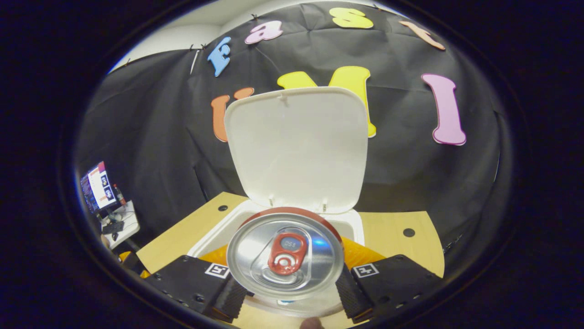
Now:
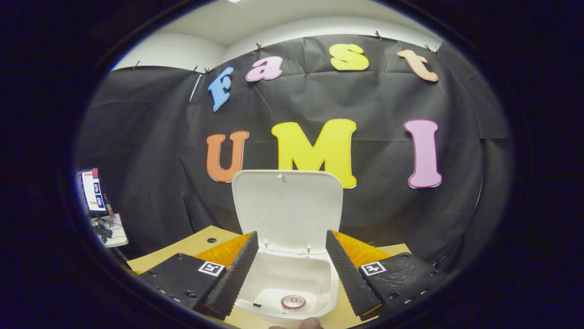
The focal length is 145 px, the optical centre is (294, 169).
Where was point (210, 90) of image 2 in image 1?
[209, 60]
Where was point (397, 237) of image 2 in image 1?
[419, 203]
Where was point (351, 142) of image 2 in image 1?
[367, 88]
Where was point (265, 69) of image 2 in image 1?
[264, 32]
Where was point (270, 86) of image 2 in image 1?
[271, 44]
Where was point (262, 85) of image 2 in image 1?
[262, 45]
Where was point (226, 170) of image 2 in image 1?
hidden
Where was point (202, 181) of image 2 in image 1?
[211, 145]
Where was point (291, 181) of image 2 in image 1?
[296, 103]
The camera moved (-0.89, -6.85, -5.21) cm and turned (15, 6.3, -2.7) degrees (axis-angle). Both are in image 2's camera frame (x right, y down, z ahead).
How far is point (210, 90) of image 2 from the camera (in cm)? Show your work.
In image 1: (209, 60)
Lens distortion: too large to triangulate
Depth by eye ≈ 78.4 cm
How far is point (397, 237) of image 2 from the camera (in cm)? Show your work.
In image 1: (419, 203)
Lens distortion: too large to triangulate
Depth by eye ≈ 47.2 cm
